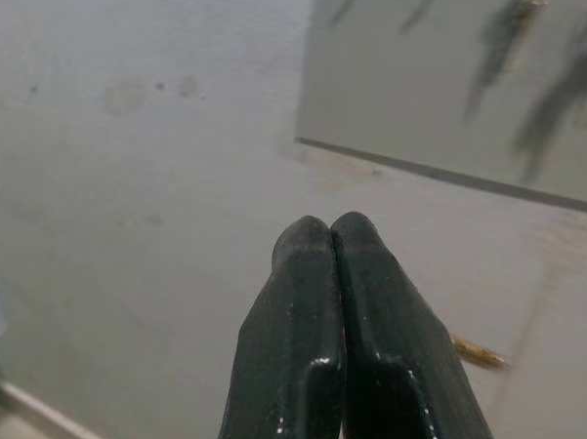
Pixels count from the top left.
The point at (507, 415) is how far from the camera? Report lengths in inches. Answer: Roughly 15.5 in.
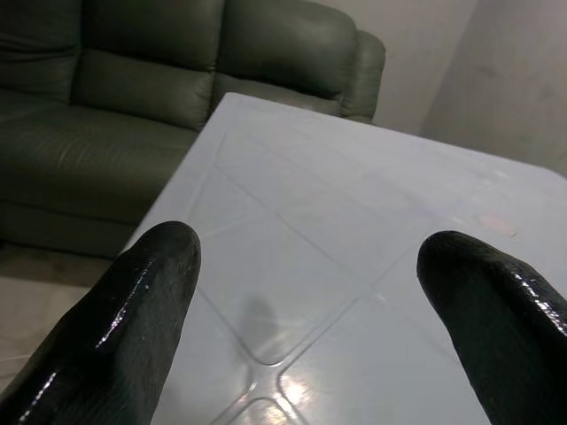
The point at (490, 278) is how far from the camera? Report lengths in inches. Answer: Roughly 2.9 in.
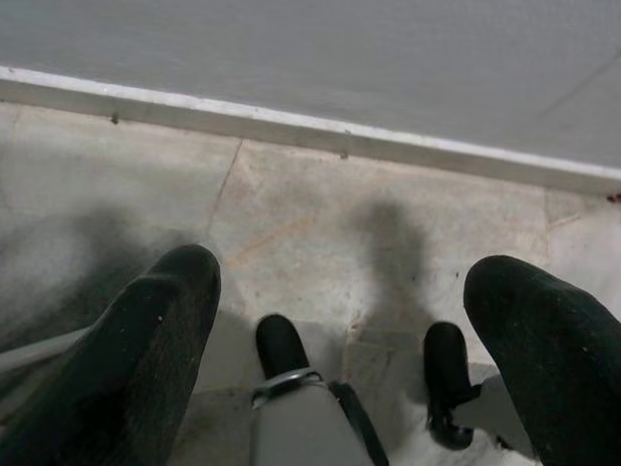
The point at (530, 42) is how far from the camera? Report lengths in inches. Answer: Roughly 14.9 in.
